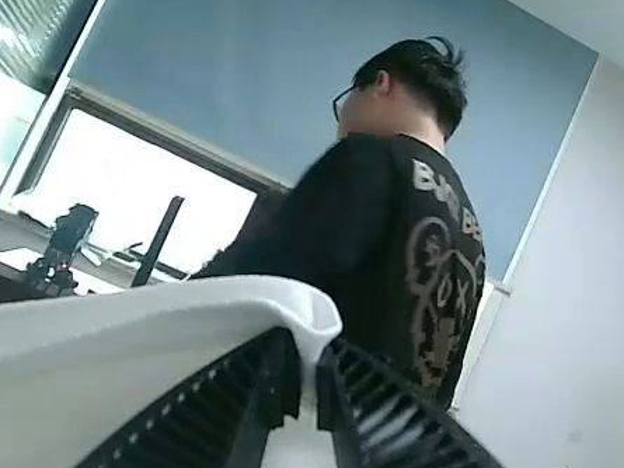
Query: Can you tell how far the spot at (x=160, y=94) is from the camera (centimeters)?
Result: Around 243.6 centimeters.
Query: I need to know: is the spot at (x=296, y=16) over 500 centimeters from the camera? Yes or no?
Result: No.
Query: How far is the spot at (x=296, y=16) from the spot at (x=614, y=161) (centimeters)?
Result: Approximately 140.5 centimeters.
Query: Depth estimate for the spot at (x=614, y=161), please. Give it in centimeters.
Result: Looks like 254.2 centimeters.
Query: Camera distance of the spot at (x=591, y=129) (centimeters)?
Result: 253.8 centimeters from the camera.
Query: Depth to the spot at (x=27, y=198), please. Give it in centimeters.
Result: 240.6 centimeters, roughly.
